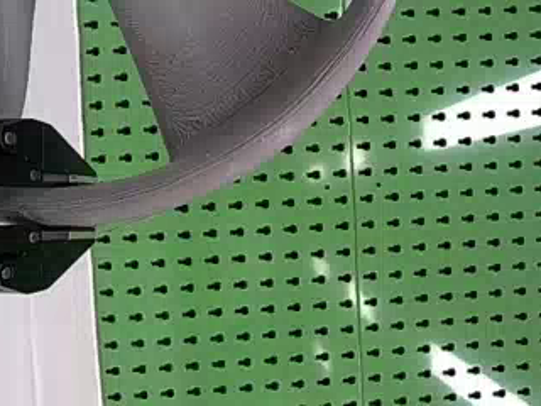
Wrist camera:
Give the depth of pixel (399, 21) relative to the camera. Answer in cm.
72
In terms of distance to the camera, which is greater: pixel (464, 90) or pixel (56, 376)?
pixel (464, 90)
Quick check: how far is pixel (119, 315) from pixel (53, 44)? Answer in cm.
50
